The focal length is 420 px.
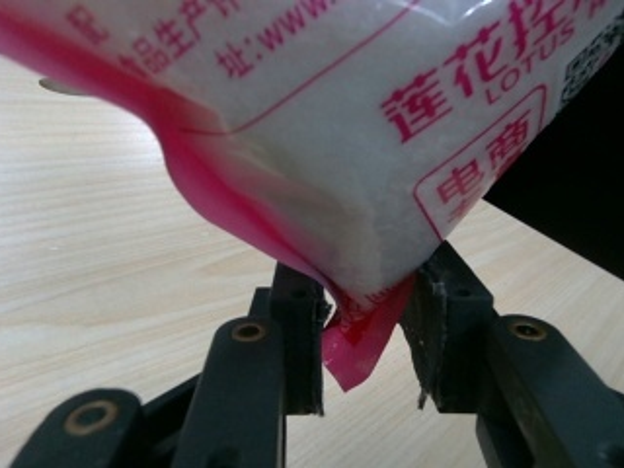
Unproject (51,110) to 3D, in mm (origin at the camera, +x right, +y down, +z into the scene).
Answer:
(-185, -88, 307)

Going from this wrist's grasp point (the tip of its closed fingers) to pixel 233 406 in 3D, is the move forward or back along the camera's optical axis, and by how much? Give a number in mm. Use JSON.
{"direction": "back", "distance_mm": 59}

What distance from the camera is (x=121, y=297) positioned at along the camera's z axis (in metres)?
0.175

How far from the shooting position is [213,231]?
23.0 centimetres

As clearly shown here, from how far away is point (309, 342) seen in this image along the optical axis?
0.249 feet

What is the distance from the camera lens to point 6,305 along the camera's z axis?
0.159 meters

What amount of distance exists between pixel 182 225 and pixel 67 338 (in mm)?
87

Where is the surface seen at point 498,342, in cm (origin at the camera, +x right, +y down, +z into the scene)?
(3.0, 1.7, 6.6)

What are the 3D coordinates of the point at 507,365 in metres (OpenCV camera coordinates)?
(0.029, 0.020, 0.062)

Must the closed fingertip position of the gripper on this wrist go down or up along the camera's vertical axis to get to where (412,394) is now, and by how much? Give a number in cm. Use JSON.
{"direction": "down", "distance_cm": 5.7}

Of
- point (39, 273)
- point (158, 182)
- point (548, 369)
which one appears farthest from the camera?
point (158, 182)

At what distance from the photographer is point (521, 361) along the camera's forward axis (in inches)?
2.41

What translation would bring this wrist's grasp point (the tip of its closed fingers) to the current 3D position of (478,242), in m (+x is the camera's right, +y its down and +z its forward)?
(0.104, -0.001, 0.180)

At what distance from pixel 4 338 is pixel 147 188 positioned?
0.120m

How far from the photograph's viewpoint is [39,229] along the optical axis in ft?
0.651

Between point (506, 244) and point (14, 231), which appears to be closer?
point (14, 231)

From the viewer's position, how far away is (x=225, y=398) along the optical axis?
0.056 meters

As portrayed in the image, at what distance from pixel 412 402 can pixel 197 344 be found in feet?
0.285

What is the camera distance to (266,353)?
6.5 cm

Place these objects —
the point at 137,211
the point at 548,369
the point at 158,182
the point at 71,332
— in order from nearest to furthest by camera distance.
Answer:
1. the point at 548,369
2. the point at 71,332
3. the point at 137,211
4. the point at 158,182

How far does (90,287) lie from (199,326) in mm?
48

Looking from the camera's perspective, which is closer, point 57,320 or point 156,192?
point 57,320

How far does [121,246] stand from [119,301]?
3.7 cm

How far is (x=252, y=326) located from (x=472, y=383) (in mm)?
41

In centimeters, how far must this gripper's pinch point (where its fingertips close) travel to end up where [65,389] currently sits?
10.5

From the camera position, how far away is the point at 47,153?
25.7cm
